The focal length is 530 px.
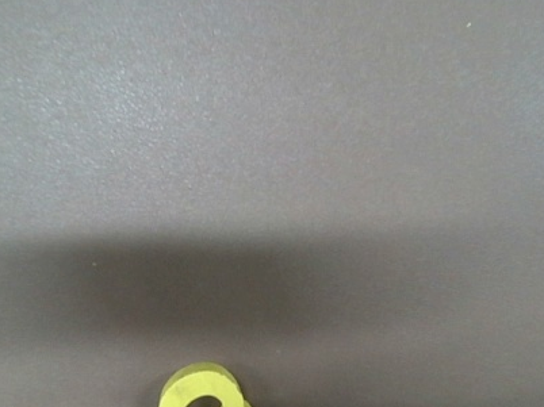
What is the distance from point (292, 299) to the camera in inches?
6.11

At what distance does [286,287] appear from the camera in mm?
155

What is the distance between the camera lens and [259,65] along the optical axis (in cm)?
15.2

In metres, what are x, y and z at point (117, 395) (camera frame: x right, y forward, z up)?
(-0.045, 0.145, -0.056)

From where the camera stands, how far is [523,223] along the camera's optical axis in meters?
0.169

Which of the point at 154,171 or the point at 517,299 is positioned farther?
the point at 517,299

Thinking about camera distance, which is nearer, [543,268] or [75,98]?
[75,98]

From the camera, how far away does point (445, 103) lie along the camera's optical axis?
0.164 metres

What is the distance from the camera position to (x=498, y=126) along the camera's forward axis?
0.548 feet

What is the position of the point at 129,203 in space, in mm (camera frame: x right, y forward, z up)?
(-40, 146, 0)

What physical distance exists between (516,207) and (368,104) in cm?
5.8

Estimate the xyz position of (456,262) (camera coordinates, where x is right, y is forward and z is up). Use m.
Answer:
(0.057, 0.165, -0.019)

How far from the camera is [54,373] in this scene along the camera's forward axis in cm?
14.2

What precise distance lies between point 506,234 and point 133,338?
0.390ft

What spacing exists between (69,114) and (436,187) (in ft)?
0.357

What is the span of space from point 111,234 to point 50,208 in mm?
18

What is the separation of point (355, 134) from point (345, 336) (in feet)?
0.198

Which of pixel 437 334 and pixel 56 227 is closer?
pixel 56 227

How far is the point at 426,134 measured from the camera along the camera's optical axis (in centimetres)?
16.3

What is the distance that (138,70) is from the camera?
0.146 metres

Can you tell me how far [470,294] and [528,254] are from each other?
0.023 metres
